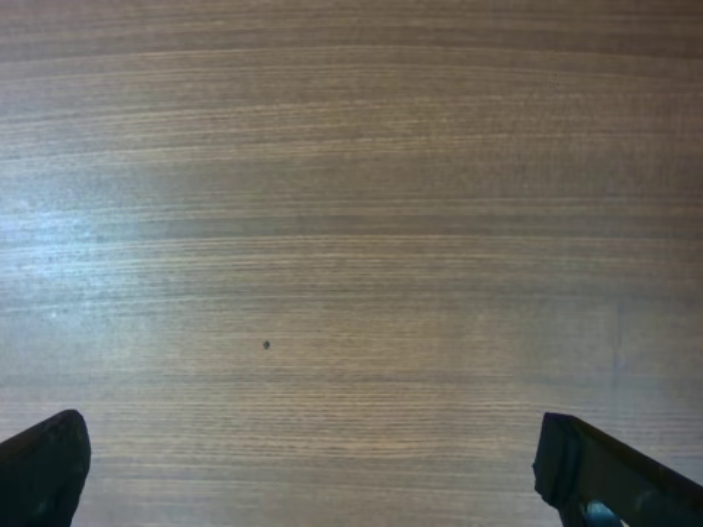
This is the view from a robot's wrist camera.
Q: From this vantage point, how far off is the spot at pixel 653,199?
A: ~330 millimetres.
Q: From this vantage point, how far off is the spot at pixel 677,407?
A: ~326 millimetres.
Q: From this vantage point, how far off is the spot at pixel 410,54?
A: ~331 millimetres.
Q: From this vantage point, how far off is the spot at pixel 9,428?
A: ~323 millimetres.
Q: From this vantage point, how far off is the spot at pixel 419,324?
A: ~326 millimetres.
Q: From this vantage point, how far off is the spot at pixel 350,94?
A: ~330 millimetres.
